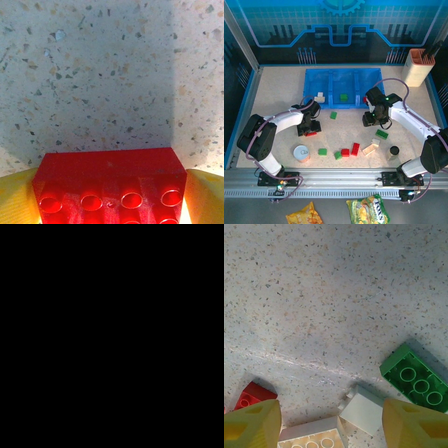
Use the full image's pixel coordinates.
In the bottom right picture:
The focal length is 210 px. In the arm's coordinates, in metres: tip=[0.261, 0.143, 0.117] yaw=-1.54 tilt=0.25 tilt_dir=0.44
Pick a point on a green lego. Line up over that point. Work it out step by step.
Green lego: at (421, 386)
Going straight down, the gripper lands at: (342, 341)
Gap right in the picture ≈ 0.069 m
Gap up in the picture ≈ -0.034 m
Picture right, in the arm's axes = (cos(yaw), sin(yaw)) = (cos(-1.54), sin(-1.54)) = (0.031, -1.000)
Picture up, in the arm's axes = (-sin(yaw), cos(yaw)) = (1.000, 0.031)
Move = gap right × picture right + gap up × picture up = 0.069 × (0.031, -1.000) + (-0.034) × (1.000, 0.031) = (-0.032, -0.070) m
Goal = tip + move = (0.261, 0.143) + (-0.032, -0.070) = (0.229, 0.073) m
Distance to move = √((-0.032)² + (-0.070)²) = 0.077 m
Lined up to begin with (within 0.02 m)? 0.077 ≥ 0.02, so no
